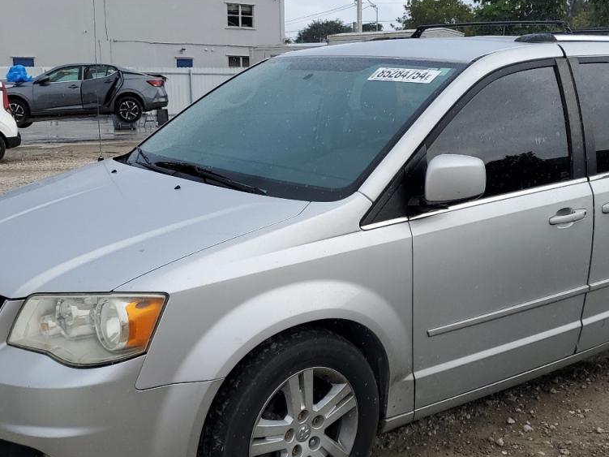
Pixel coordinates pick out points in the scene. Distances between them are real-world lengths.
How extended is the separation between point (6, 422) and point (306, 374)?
96cm

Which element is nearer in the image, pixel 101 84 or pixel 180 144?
pixel 180 144

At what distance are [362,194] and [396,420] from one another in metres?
0.92

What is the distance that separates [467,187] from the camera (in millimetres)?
3124

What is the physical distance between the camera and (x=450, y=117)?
335cm

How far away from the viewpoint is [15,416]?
2.60 m

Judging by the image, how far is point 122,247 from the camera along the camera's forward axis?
282 centimetres

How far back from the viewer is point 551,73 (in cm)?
381

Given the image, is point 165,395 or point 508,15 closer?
point 165,395

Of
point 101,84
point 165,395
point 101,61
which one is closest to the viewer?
point 165,395

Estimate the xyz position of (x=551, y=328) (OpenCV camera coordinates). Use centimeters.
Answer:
(113, 45, 373)

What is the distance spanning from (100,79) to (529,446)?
1994cm

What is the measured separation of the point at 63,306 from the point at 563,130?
2339 millimetres

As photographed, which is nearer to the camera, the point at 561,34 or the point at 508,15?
the point at 561,34

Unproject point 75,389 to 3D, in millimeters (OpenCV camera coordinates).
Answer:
(-685, 481, 2536)

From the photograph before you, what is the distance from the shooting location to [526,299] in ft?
11.7

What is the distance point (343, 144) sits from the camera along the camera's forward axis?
3382 millimetres

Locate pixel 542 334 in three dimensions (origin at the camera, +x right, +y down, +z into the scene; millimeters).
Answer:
(1070, 477, 3695)

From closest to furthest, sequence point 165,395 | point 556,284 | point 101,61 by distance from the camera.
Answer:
point 165,395 → point 556,284 → point 101,61

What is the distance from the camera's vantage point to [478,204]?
3386mm

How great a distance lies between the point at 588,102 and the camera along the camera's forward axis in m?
3.90

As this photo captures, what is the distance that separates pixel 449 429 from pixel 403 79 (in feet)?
5.36

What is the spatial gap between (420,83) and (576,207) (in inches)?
36.2
